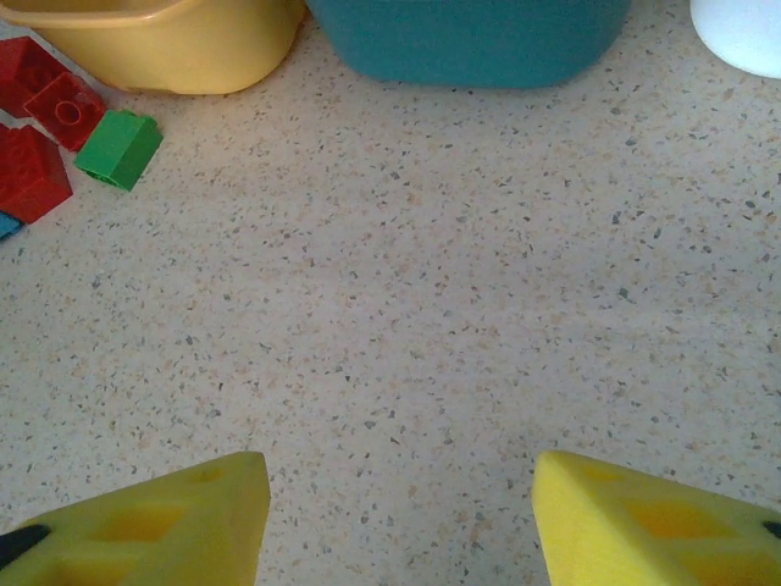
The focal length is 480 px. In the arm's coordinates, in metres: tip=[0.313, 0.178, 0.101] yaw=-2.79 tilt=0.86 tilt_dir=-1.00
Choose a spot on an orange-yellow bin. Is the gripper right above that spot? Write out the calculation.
Orange-yellow bin: pixel (160, 43)
Spot straight below the gripper: (458, 480)
Gap right in the image ≈ -0.122 m
Gap up in the image ≈ 0.190 m
Image right, in the arm's axes = (cos(yaw), sin(yaw)) = (cos(-2.79), sin(-2.79)) = (-0.939, -0.344)
Image up, in the arm's axes = (-sin(yaw), cos(yaw)) = (0.344, -0.939)
Move = gap right * image right + gap up * image up = -0.122 * (-0.939, -0.344) + 0.190 * (0.344, -0.939) = (0.180, -0.136) m
Target = tip + move = (0.313, 0.178) + (0.180, -0.136) = (0.493, 0.042) m
Distance to move = sqrt(0.180^2 + (-0.136)^2) = 0.226 m
Lined up (within 0.02 m)? 0.226 >= 0.02, so no
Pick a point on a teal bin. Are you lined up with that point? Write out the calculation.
Teal bin: pixel (470, 37)
Spot straight below the gripper: (458, 480)
Gap right in the image ≈ 0.019 m
Gap up in the image ≈ 0.165 m
Image right, in the arm's axes = (cos(yaw), sin(yaw)) = (cos(-2.79), sin(-2.79)) = (-0.939, -0.344)
Image up, in the arm's axes = (-sin(yaw), cos(yaw)) = (0.344, -0.939)
Move = gap right * image right + gap up * image up = 0.019 * (-0.939, -0.344) + 0.165 * (0.344, -0.939) = (0.039, -0.161) m
Target = tip + move = (0.313, 0.178) + (0.039, -0.161) = (0.352, 0.017) m
Distance to move = sqrt(0.039^2 + (-0.161)^2) = 0.166 m
Lined up (within 0.02 m)? 0.166 >= 0.02, so no
